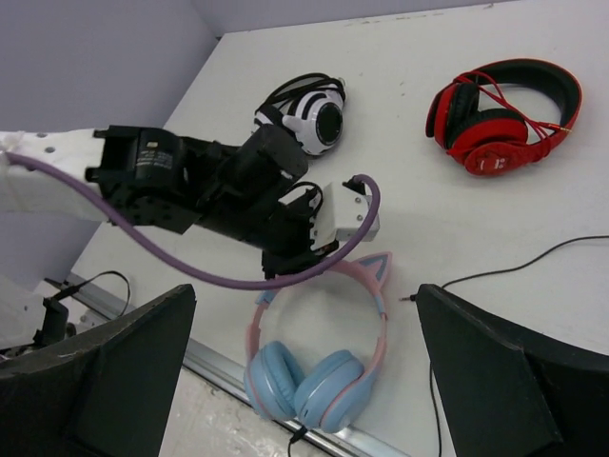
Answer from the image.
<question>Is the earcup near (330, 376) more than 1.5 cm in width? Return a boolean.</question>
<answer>True</answer>
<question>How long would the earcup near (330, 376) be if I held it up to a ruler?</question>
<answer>About 8.4 cm.</answer>
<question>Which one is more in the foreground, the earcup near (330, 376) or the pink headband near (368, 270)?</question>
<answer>The earcup.</answer>
